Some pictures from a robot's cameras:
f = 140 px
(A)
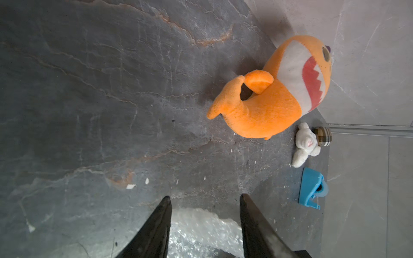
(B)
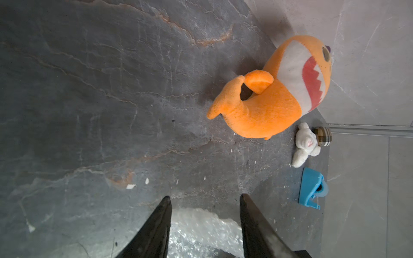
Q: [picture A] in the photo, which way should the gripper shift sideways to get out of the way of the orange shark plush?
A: Left
